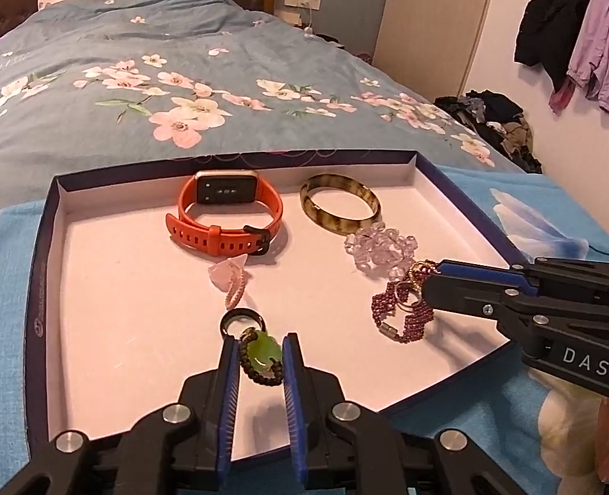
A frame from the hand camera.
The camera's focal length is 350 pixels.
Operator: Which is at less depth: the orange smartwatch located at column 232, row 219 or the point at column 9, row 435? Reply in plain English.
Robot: In this photo, of the orange smartwatch located at column 232, row 219 and the point at column 9, row 435, the one closer to the camera is the point at column 9, row 435.
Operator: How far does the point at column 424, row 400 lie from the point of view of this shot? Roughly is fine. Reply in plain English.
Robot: The point at column 424, row 400 sits 155 millimetres from the camera.
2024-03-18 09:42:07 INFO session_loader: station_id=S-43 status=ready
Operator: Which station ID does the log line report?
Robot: The log line reports station ID S-43.
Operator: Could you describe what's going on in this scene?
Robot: A shallow white-lined tray with dark edges sits on blue floral fabric in a bedroom, holding a few wearable accessories such as bracelets and a wristband. Black gripper jaws reach in from the bottom and right, with some of the accessories at their tips. Behind the tray is a bed, with clothes hanging and piled near the wall on the right.
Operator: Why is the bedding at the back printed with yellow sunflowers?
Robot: The bedding isn't printed with sunflowers; it has pink and white blossoms on a grey-blue background.
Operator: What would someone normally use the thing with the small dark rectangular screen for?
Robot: It is normally worn on the wrist to tell the time and track activity.
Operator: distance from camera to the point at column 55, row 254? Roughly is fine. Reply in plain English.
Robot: Relative to the camera, the point at column 55, row 254 sits at a depth of 161 millimetres.
